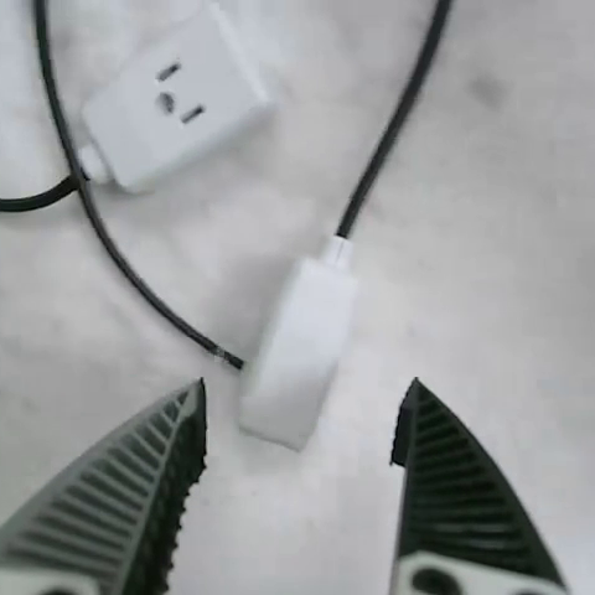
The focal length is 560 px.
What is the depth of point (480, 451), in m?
0.102
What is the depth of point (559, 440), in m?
0.150
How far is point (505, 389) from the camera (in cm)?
14.9
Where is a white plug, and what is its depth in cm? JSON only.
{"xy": [191, 92], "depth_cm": 12.6}
